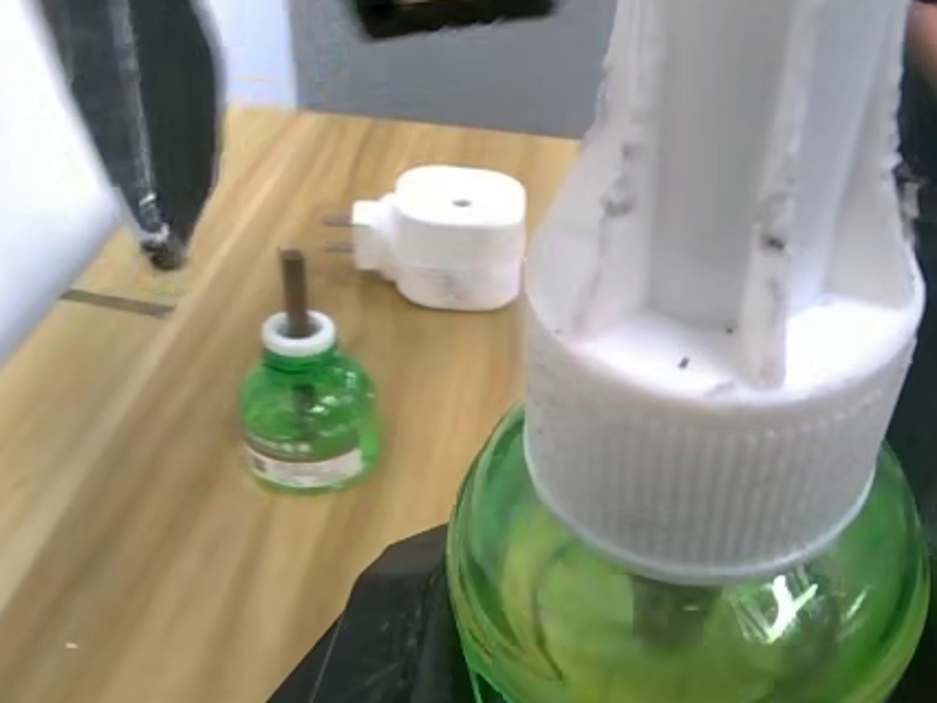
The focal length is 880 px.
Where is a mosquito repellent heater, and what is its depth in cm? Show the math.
Pixel: (442, 234)
Edge pixels: (438, 166), (438, 309)
Size in pixels = 309 - 166 = 143 px
True size ~ 5.8 cm
Distance = focal length * true size / size in pixels = 880 * 5.8 / 143 = 35.7 cm
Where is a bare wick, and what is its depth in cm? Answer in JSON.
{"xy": [294, 289], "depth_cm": 25.1}
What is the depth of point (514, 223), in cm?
33.8
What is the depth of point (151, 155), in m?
0.099
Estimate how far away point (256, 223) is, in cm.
40.2
